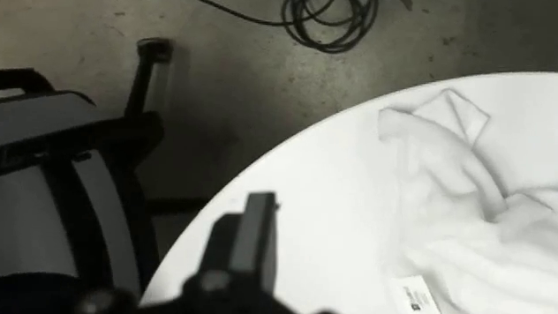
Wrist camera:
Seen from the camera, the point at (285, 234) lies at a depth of 0.68 m.
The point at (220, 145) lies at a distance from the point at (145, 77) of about 0.24 m.
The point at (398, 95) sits 0.63 m from the camera.
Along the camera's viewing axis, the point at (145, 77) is 1.48 m out.
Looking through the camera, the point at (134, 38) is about 1.57 m away.
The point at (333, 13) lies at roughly 1.45 m from the camera.
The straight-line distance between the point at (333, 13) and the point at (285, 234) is 0.88 m.
